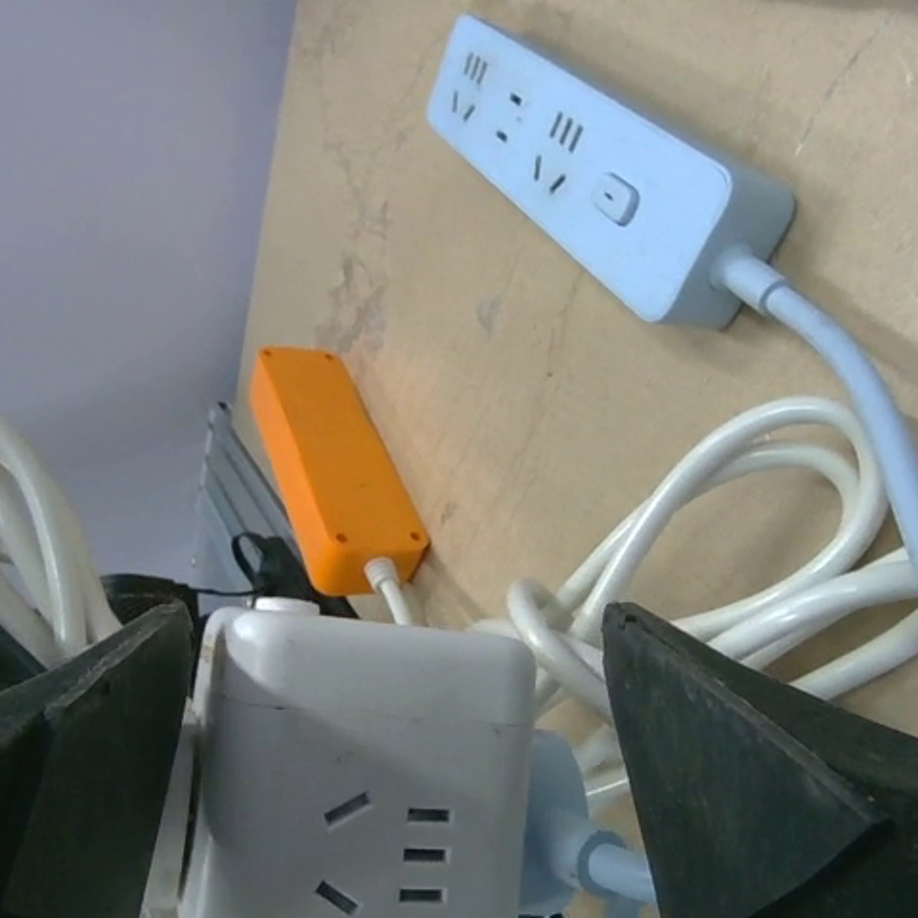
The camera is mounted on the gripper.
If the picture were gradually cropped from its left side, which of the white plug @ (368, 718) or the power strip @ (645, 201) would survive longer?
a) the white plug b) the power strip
b
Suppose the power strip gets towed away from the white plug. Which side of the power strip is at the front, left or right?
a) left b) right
b
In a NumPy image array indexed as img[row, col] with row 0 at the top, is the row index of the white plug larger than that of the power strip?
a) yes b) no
a
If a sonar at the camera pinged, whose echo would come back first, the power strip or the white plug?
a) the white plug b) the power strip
a
